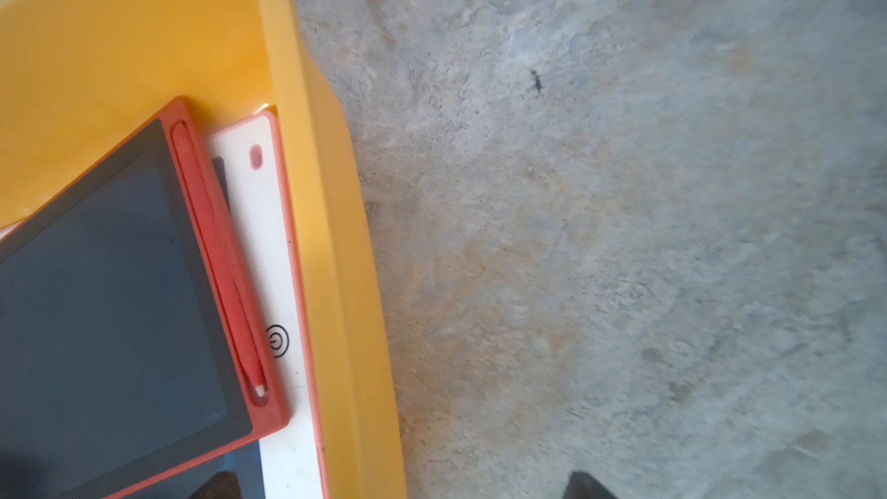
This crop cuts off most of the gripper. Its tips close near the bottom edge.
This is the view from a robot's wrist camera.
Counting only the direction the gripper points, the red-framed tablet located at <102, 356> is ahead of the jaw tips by 6.7 cm.
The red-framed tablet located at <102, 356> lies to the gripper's left.
